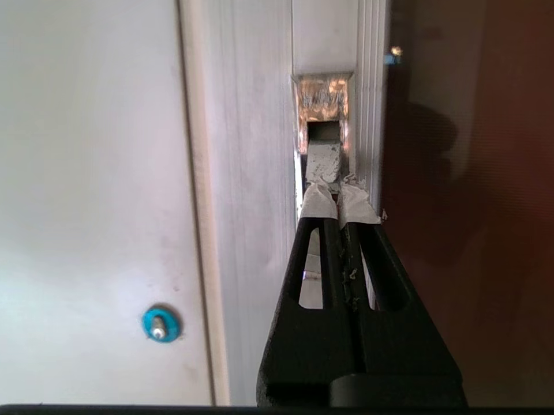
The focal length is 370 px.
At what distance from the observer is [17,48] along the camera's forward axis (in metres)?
0.404

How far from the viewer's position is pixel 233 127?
0.349m

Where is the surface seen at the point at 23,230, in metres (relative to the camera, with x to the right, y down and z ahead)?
(-0.297, 0.028, 0.455)

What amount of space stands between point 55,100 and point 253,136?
0.746ft

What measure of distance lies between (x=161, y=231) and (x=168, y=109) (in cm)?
13.1

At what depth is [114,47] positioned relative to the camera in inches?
15.13

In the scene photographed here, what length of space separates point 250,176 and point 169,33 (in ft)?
0.536

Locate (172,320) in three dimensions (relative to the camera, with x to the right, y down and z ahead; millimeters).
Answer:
(-120, 131, 437)

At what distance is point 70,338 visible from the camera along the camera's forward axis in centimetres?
47.7

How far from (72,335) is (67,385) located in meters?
0.076

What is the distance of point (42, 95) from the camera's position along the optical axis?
0.411 m

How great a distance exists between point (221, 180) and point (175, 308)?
0.168 m

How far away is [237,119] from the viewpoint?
345mm

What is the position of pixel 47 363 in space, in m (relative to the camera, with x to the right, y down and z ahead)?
(-0.295, 0.202, 0.496)

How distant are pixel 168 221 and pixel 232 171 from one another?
0.344ft

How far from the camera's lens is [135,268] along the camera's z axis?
435mm

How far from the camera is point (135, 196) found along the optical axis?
415mm

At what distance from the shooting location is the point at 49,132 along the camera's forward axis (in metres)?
0.419
